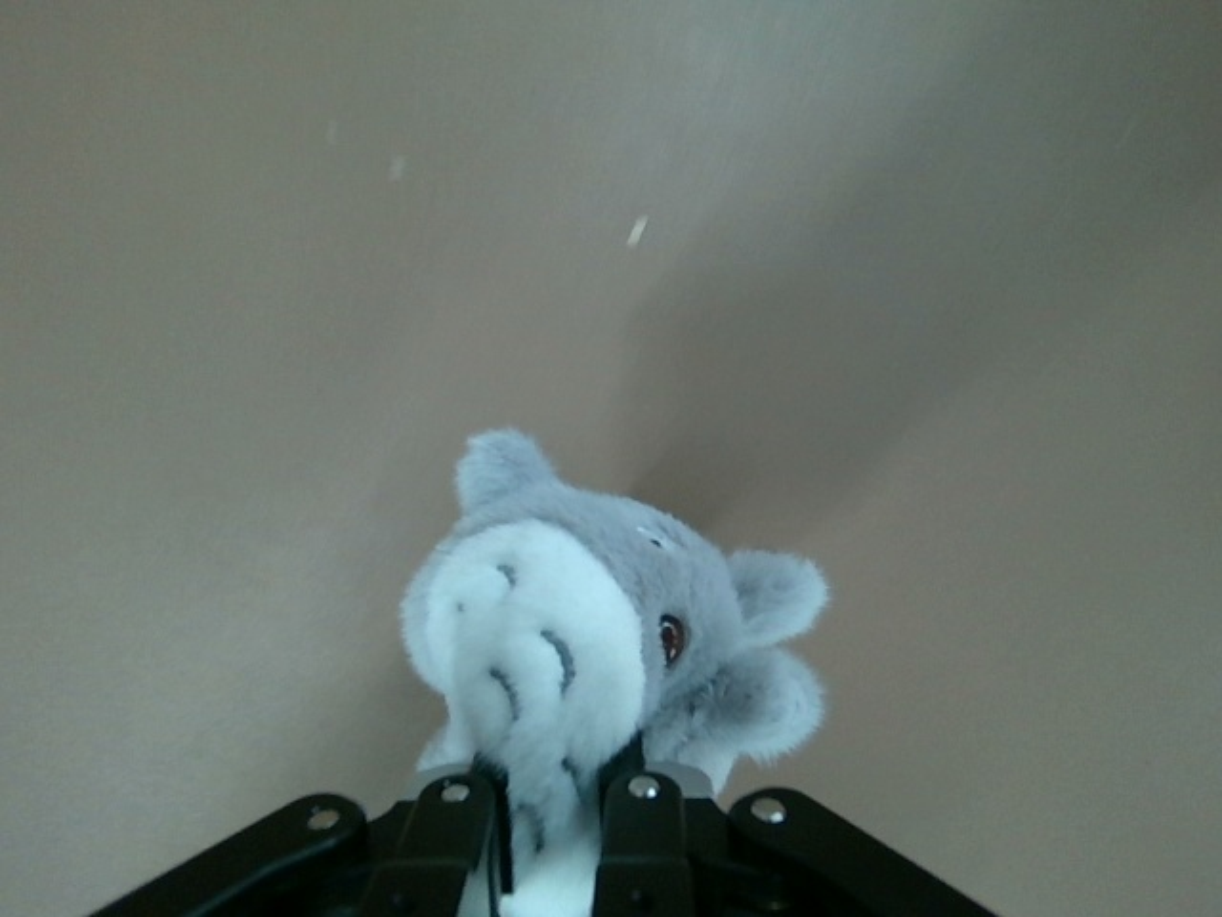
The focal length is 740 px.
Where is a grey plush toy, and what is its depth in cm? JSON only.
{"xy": [575, 621], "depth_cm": 12.9}
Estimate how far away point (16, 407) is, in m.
0.263
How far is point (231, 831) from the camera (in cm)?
29.3
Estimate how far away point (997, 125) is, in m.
0.247
